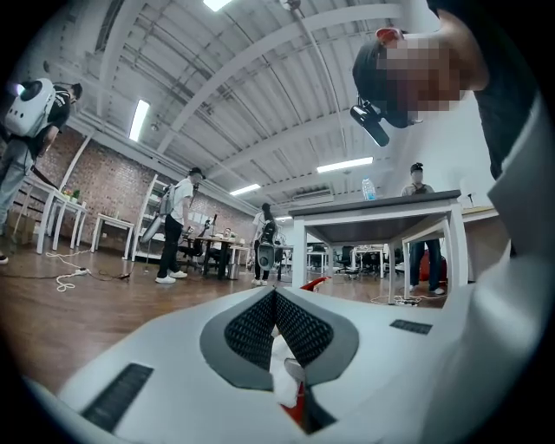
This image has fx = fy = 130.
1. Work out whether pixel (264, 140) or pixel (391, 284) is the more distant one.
Of pixel (264, 140) and pixel (391, 284), the camera is farther from pixel (264, 140).
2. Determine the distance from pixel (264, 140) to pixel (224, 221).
Pixel (224, 221) lies at a distance from pixel (264, 140) of about 11 feet.
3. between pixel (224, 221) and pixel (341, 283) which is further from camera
Comparing how far pixel (224, 221) and pixel (341, 283) are from the camera, the farther is pixel (224, 221).
